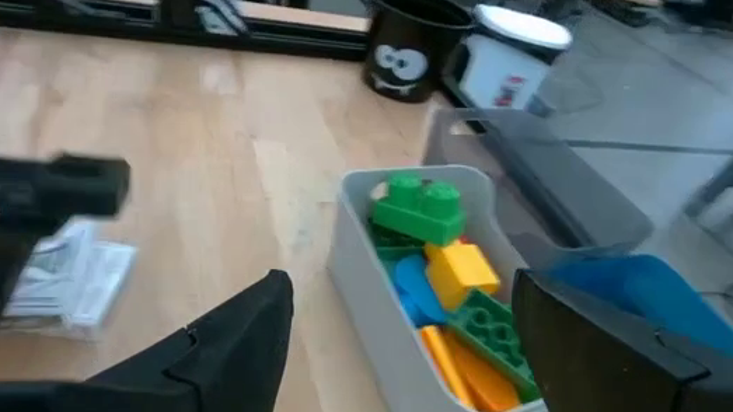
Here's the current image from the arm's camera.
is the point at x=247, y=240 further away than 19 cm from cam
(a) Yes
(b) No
a

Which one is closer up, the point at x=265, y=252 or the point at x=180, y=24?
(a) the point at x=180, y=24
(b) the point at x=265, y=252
b

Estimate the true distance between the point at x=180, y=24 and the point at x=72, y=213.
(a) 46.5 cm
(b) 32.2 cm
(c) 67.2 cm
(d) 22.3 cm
a

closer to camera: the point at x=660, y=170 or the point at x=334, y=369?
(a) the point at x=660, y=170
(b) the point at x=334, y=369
b

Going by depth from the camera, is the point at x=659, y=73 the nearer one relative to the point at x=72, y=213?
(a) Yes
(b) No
b

